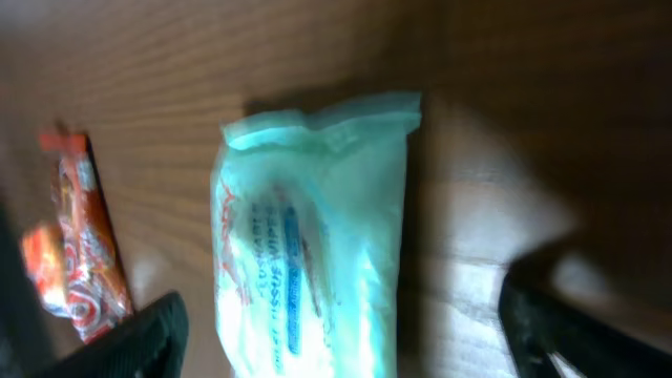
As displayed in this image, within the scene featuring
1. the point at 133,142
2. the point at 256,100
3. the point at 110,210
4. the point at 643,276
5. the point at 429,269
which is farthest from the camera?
the point at 110,210

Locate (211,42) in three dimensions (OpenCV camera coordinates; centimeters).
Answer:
(-4.9, -5.8, 13.6)

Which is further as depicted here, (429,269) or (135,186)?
(135,186)

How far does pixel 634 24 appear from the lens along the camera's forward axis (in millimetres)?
69

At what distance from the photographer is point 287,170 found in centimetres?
9.8

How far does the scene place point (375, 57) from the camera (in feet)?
0.33

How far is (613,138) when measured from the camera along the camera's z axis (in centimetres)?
7.5

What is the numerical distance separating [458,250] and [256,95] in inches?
3.57

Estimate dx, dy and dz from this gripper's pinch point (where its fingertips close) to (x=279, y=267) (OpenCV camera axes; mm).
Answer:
(-15, -12, 4)

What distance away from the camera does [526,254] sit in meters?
0.09

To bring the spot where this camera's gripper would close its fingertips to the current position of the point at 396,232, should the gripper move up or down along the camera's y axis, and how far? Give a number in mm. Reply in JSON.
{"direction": "up", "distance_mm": 21}

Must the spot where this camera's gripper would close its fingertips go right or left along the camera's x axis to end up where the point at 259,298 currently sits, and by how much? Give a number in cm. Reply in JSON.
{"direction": "left", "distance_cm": 2.2}

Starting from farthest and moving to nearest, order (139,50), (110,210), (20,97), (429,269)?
(20,97) > (110,210) > (139,50) > (429,269)

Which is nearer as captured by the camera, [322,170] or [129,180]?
[322,170]

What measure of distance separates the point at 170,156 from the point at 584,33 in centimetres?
17.2

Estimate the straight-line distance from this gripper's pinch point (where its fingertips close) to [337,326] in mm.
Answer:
7

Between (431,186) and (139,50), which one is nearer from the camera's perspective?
(431,186)

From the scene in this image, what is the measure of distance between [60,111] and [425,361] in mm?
276

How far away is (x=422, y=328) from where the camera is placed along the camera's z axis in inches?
4.63

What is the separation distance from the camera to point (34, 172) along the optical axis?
30.3cm

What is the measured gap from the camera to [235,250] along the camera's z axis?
103mm

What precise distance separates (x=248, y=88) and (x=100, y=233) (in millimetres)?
176

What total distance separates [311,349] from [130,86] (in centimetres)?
16.1

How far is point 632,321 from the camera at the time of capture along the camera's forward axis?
0.272 feet

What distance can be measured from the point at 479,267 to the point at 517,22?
6.6 cm

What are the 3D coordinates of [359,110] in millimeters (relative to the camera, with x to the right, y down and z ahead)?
(8, -24, 108)

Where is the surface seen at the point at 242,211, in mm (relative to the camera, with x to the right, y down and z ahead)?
(-27, 7, 102)
